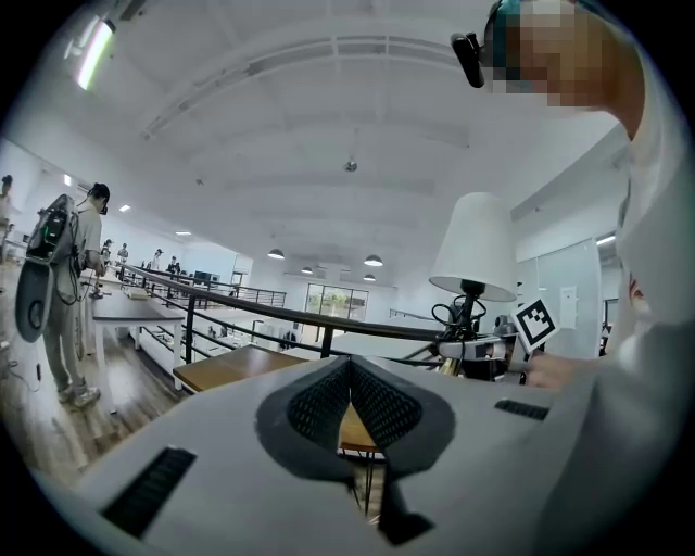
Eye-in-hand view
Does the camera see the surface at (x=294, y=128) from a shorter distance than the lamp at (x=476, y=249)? no
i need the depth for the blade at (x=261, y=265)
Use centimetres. can't see any blade
